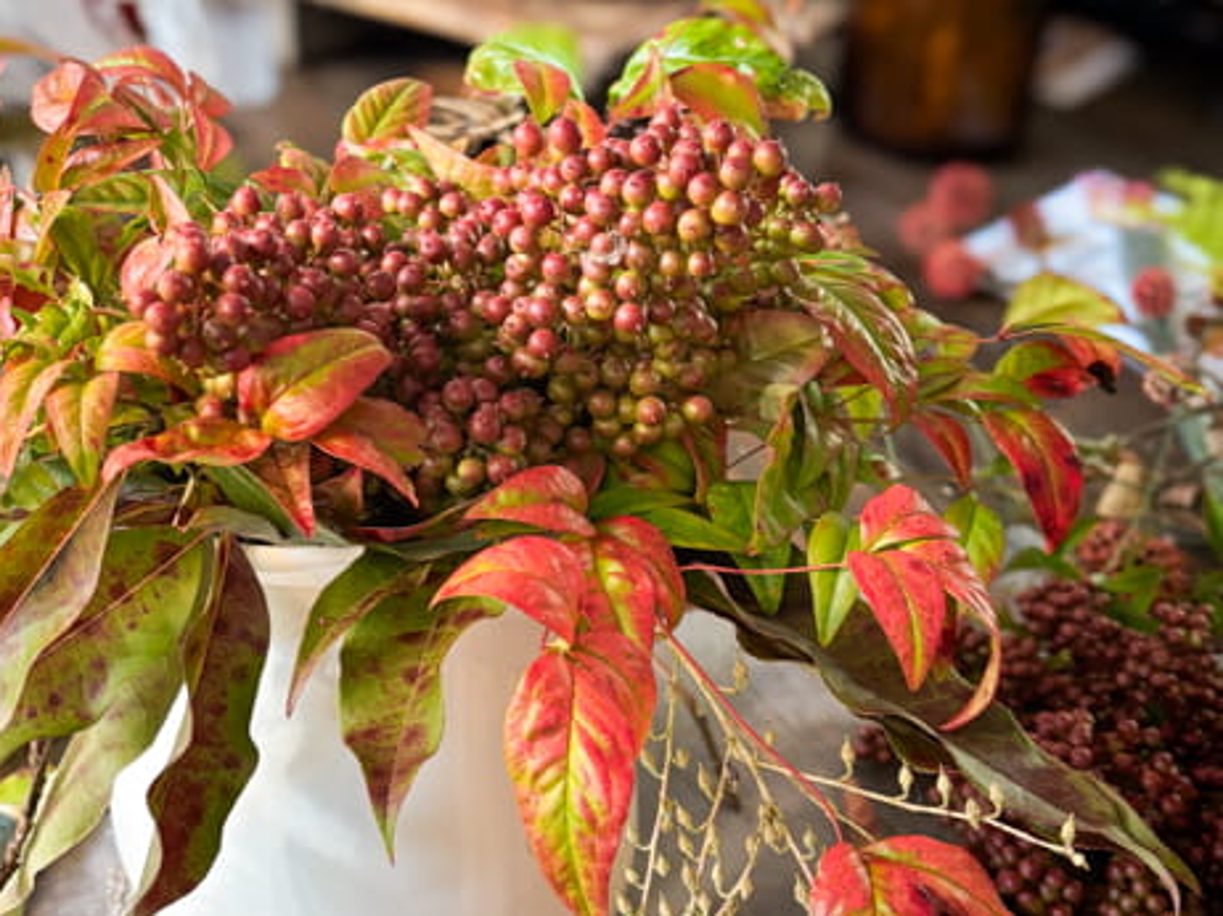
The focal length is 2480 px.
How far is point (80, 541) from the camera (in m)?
0.530
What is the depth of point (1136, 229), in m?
1.071
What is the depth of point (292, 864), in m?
0.601
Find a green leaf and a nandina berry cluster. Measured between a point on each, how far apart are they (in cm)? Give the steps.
Green leaf: pixel (933, 732), depth ≈ 55.6 cm
Nandina berry cluster: pixel (504, 287), depth ≈ 53.6 cm
Difference across the image ≈ 13.8 cm
Depth difference = 55.6 - 53.6 = 2.0 cm
Total distance = sqrt(difference across the image^2 + depth difference^2) = sqrt(13.8^2 + 2.0^2) = 13.9 cm
